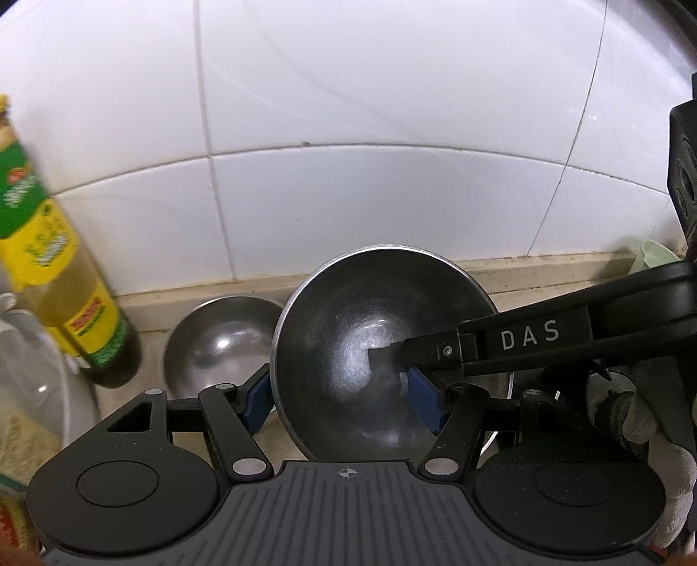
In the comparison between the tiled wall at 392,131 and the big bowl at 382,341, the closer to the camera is the big bowl.
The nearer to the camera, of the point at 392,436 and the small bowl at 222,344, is the point at 392,436.
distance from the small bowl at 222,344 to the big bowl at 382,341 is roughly 147 mm
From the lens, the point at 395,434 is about 156 mm away.
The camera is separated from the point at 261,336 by 267 mm.
